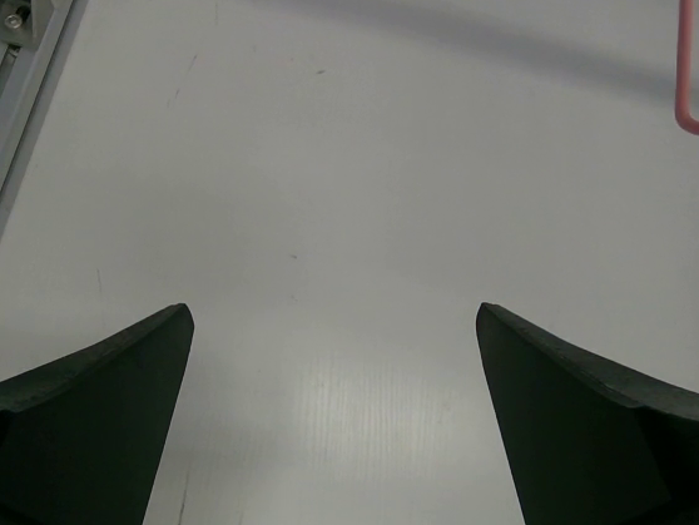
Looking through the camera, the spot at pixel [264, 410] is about 37.3 centimeters away.
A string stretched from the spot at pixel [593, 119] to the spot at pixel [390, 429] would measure 38.5 centimeters.
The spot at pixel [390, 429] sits 39.0 centimeters from the camera.
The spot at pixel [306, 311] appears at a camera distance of 39.9 centimeters.
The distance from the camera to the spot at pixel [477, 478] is 39.6 centimeters.
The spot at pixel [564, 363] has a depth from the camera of 9.7 centimeters.
